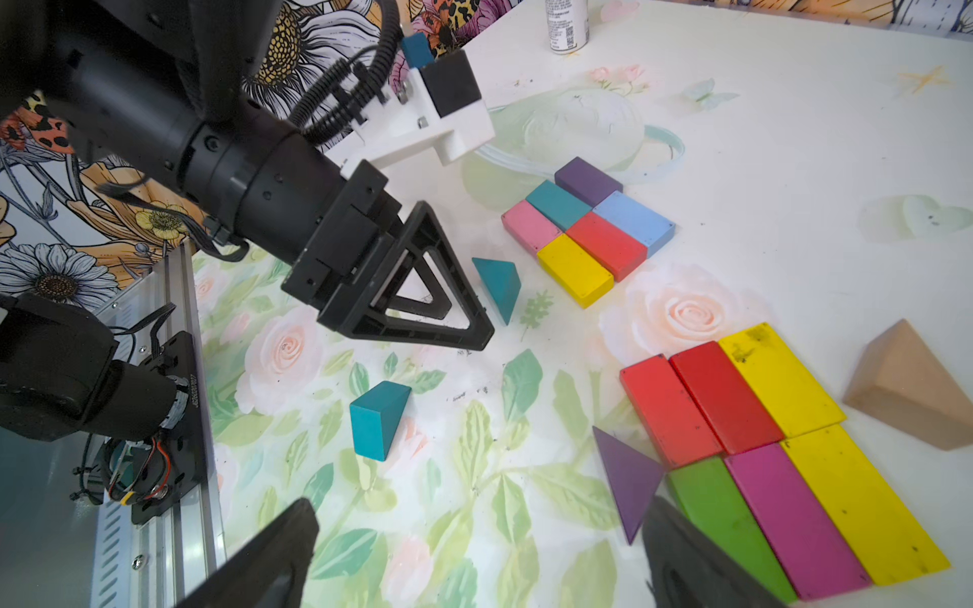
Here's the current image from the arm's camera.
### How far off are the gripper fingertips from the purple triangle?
12.1 cm

